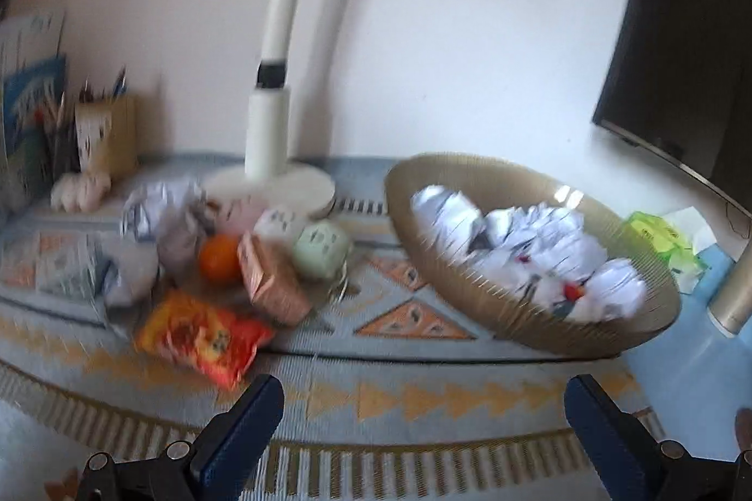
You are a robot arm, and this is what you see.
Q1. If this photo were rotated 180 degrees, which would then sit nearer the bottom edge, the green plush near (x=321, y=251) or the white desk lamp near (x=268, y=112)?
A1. the white desk lamp

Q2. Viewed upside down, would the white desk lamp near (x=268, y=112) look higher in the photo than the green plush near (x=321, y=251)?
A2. no

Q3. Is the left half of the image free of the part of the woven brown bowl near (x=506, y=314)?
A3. yes

